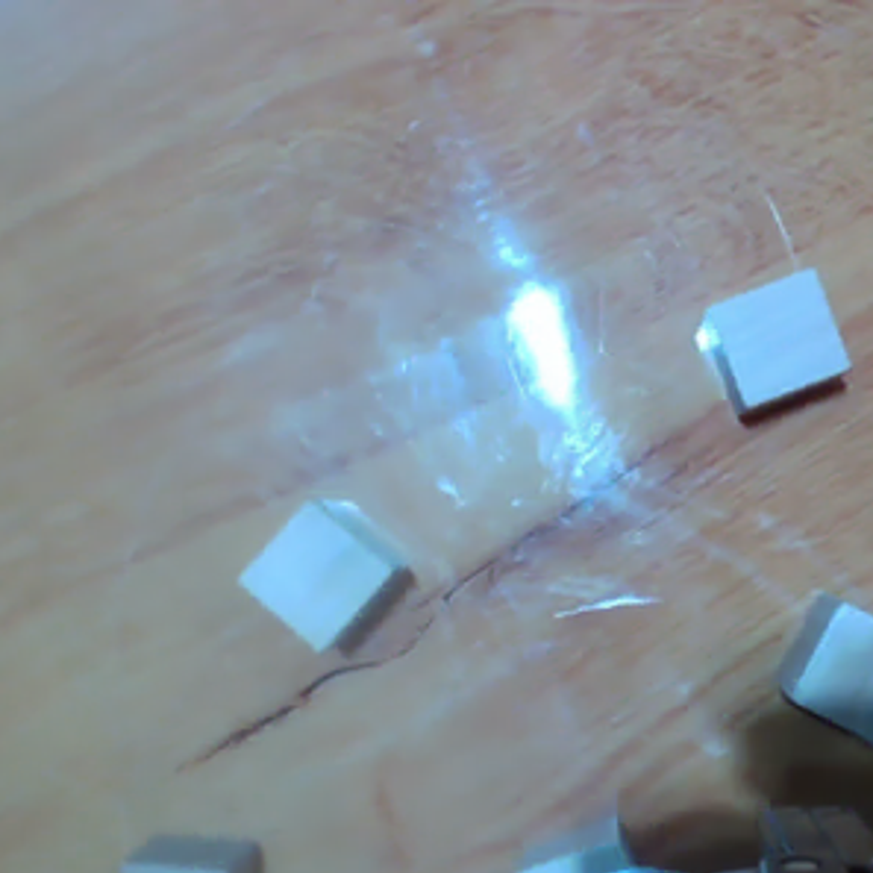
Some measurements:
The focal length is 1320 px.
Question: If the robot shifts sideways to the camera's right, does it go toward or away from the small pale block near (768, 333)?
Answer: toward

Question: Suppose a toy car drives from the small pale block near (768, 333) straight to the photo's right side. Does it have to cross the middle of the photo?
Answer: no

